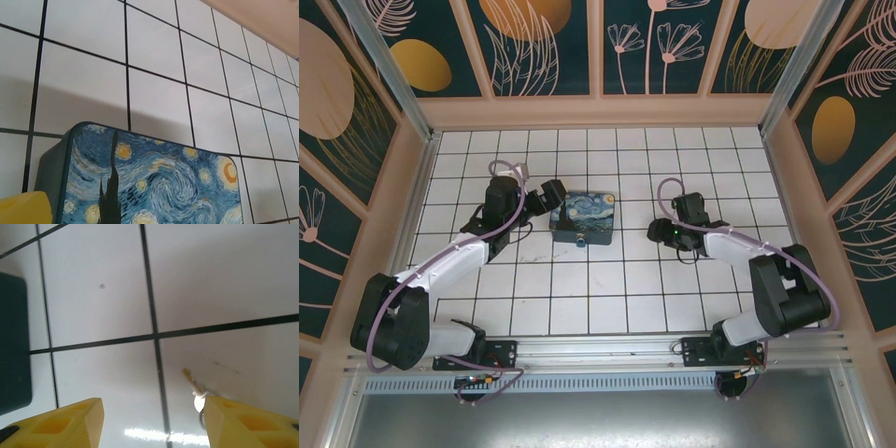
Which horizontal and vertical shift centers the end effector on the box at pixel x=154, y=207?
Answer: 0.02 meters to the left and 0.08 meters down in the gripper's own frame.
Give the depth of the box at pixel x=154, y=207 relative to the camera.
Answer: The box at pixel x=154, y=207 sits about 0.19 meters away.
